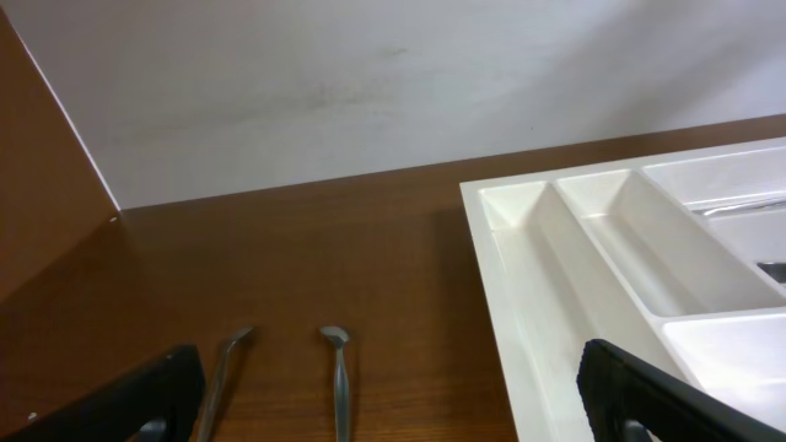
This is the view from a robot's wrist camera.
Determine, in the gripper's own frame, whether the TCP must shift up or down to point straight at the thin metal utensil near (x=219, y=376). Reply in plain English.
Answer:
To aim directly at the thin metal utensil near (x=219, y=376), the end effector must shift, in its own frame, down.
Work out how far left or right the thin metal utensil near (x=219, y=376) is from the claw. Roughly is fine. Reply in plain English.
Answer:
The off-center distance of the thin metal utensil near (x=219, y=376) from the gripper centerline is 14 centimeters to the left.
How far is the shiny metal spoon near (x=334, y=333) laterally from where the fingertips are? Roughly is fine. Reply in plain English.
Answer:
The off-center distance of the shiny metal spoon near (x=334, y=333) from the gripper centerline is 5 centimeters to the left.
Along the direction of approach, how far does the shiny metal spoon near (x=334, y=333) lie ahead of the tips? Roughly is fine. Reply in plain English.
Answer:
Projected onto the approach axis, the distance from the fingertips to the shiny metal spoon near (x=334, y=333) comes to 19 centimeters.
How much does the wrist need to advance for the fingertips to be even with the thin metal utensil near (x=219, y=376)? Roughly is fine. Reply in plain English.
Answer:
In the pointing direction, the distance still to close between the jaws and the thin metal utensil near (x=219, y=376) is 16 centimeters.
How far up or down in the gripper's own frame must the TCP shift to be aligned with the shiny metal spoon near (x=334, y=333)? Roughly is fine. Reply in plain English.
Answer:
The up/down move of the end effector in its own frame that lines it up with the shiny metal spoon near (x=334, y=333) is 16 centimeters down.
